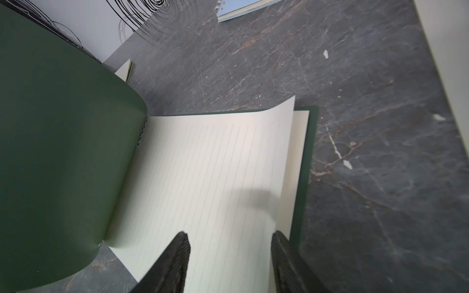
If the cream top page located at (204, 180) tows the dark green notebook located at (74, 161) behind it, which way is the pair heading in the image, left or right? right
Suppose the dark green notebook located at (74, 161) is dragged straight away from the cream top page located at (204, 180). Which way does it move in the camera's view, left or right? left
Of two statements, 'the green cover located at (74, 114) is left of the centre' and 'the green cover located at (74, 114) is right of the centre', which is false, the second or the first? the second
